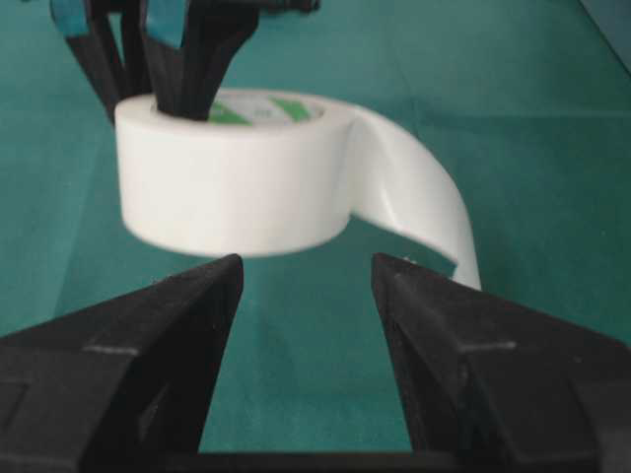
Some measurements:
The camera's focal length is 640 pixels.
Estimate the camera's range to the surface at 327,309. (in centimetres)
38.3 centimetres.

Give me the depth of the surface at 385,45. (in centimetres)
62.3 centimetres.

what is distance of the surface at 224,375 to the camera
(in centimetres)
34.4 centimetres.

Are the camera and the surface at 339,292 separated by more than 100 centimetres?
No.

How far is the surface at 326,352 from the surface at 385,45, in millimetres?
371 millimetres.

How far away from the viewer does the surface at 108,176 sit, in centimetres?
45.0 centimetres.

